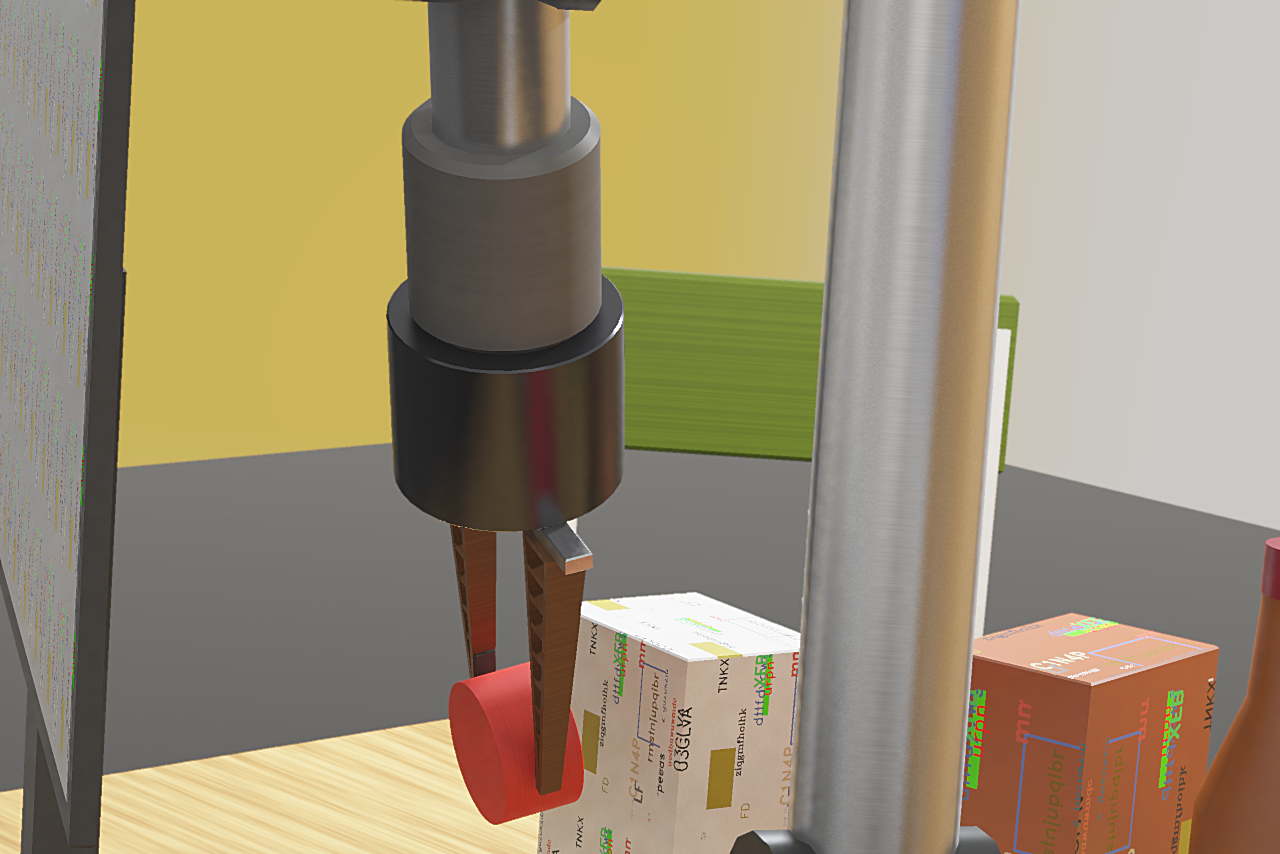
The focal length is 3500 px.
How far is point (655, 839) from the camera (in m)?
1.28
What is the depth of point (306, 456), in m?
6.67
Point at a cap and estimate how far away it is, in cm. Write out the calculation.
Location: (506, 746)
Edges: (496, 671), (536, 812)
Size in pixels = √((536 − 496)² + (812 − 671)²) = 147 px
Actual size ≈ 5.0 cm
Distance from the camera = focal length × actual size / size in pixels = 3500 × 5.0 / 147 = 119.0 cm
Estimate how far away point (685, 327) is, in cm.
316.2
